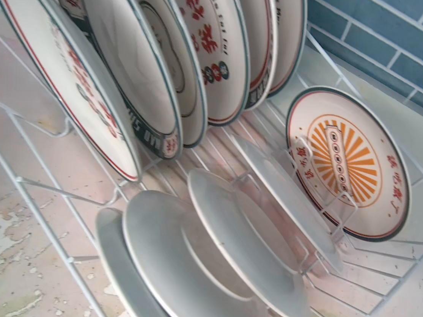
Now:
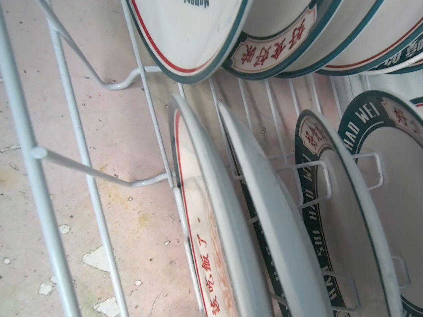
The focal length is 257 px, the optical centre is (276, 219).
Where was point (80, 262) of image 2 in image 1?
[102, 293]
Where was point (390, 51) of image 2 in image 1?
[245, 95]
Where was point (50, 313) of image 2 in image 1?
out of view
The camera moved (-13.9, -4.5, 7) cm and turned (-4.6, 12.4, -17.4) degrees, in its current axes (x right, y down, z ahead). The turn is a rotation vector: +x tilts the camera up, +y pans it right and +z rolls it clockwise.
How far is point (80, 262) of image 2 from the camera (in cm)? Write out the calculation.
Match in image 1: (102, 293)
Lens distortion: small, but non-square pixels can throw off triangulation
Depth ≈ 19.2 cm
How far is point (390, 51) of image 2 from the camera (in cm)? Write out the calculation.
Match in image 1: (245, 95)
Lens distortion: small, but non-square pixels can throw off triangulation
Depth ≈ 19.9 cm
